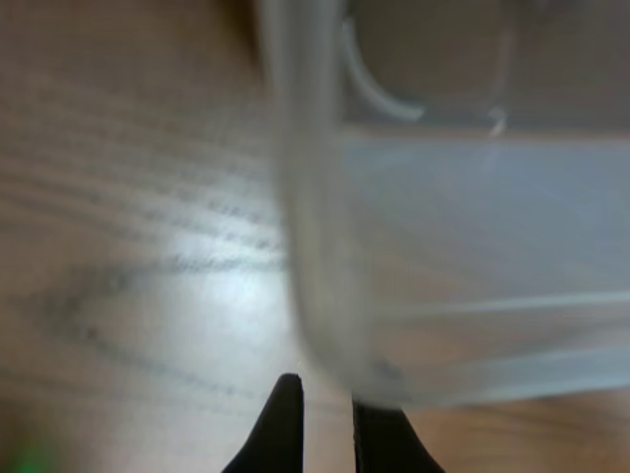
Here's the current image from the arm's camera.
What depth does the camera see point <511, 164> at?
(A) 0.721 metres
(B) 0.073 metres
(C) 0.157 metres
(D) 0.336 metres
C
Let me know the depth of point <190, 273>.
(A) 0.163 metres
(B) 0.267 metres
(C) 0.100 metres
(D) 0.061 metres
A
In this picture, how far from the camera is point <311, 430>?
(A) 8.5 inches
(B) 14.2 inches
A
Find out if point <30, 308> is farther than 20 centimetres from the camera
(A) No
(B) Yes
A
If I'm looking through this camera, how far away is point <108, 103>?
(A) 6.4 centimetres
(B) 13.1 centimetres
B
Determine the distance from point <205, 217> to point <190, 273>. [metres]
0.025 metres
